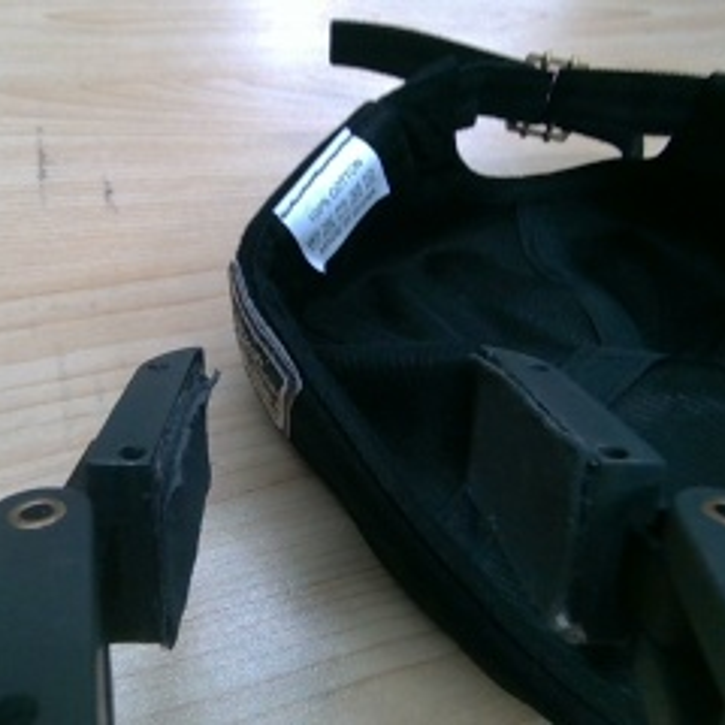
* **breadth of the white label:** 0.7 in
